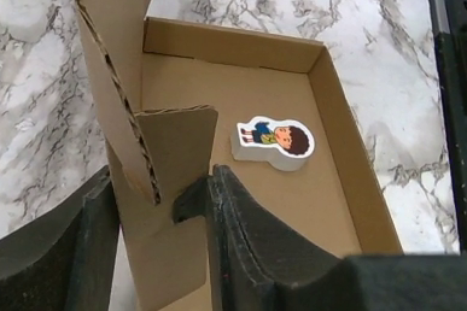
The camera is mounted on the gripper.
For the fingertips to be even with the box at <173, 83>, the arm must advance 14.6 cm.
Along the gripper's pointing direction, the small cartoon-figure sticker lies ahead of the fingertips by 9.3 cm.
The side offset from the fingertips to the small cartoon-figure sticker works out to 6.7 cm to the right.
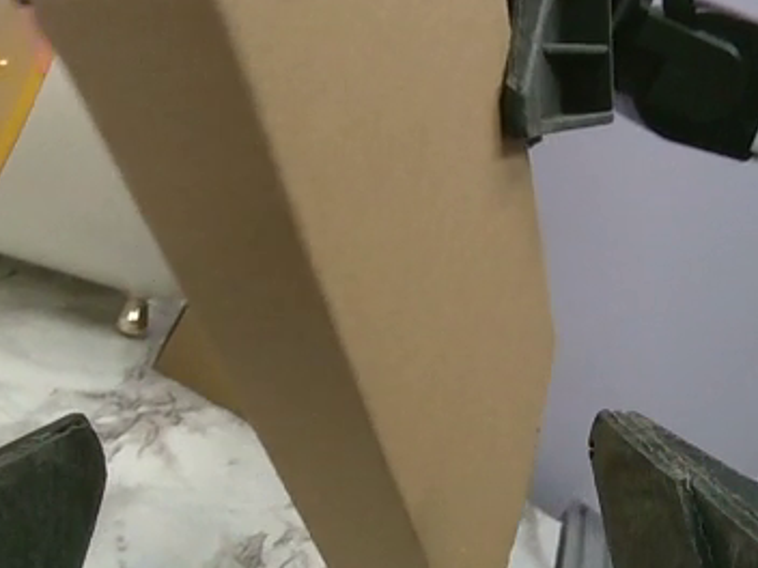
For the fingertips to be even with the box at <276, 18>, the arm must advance 2.2 cm.
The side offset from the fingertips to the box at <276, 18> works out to 0.7 cm to the left.
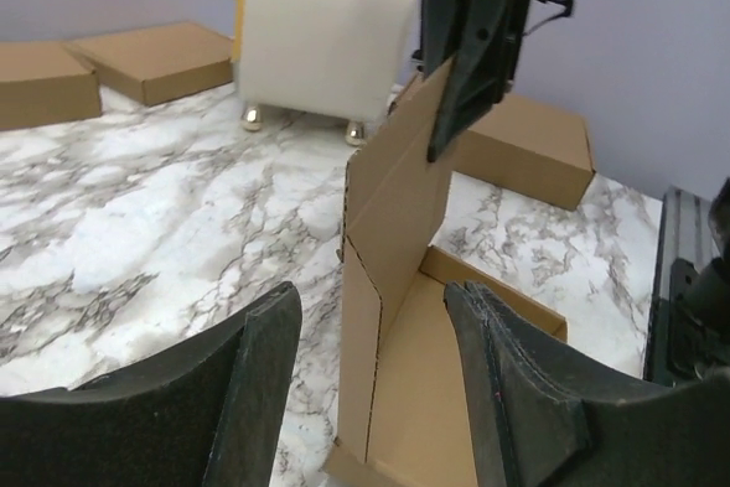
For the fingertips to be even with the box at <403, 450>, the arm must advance 0.8 cm.
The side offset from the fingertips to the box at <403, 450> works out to 0.9 cm to the right.
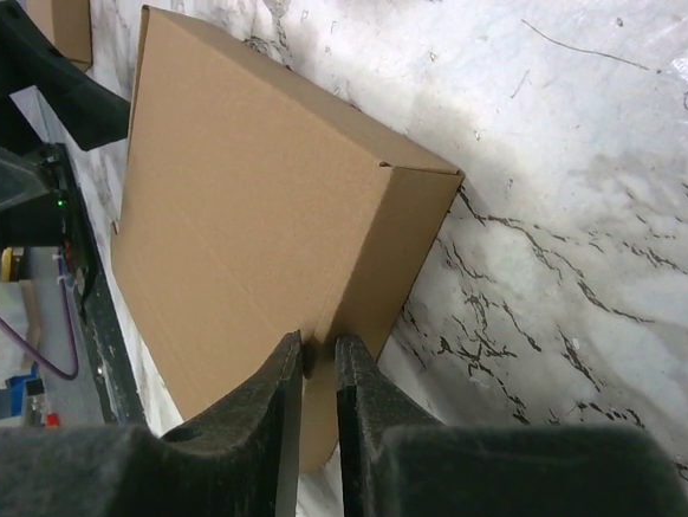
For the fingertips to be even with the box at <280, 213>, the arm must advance 3.6 cm.
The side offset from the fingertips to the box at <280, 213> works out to 1.4 cm to the left.
